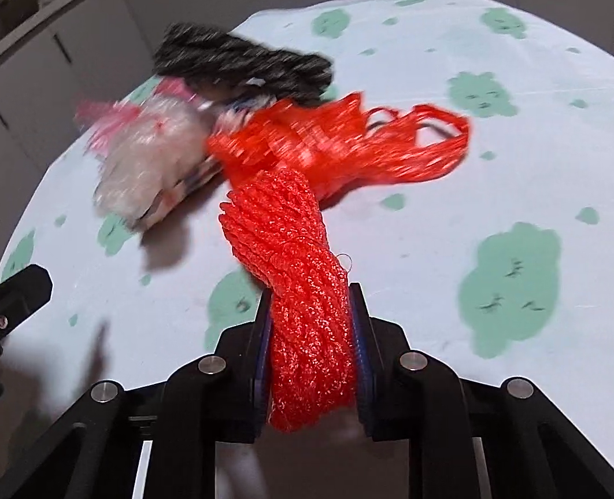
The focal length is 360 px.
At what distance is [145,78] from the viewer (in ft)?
4.930

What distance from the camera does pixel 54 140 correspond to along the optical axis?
1.113 meters

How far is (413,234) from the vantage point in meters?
0.168

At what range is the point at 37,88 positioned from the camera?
3.180 ft

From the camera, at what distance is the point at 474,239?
0.156 m

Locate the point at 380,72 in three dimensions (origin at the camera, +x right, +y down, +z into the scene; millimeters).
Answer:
(60, -141, 257)

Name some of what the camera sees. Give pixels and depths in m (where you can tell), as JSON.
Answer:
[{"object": "cloudy clear plastic bag", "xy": [149, 163]}, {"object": "red plastic bag", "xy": [369, 146], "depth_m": 0.183}, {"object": "round table", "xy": [572, 151], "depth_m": 0.162}, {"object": "red mesh net", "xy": [293, 268]}]

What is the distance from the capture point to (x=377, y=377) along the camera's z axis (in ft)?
0.255

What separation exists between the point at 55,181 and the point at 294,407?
32.4 centimetres

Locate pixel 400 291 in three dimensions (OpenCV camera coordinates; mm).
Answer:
(41, 19, 153)

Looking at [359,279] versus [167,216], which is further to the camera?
[167,216]

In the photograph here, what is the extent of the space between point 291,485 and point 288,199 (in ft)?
0.378

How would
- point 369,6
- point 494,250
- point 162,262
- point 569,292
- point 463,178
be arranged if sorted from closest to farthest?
point 569,292
point 494,250
point 463,178
point 162,262
point 369,6

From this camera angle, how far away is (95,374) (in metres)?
0.161

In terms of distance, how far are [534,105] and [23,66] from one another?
1509 mm

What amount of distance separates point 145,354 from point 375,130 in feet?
0.598

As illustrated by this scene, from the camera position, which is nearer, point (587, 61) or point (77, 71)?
point (587, 61)

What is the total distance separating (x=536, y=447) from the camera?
0.168ft
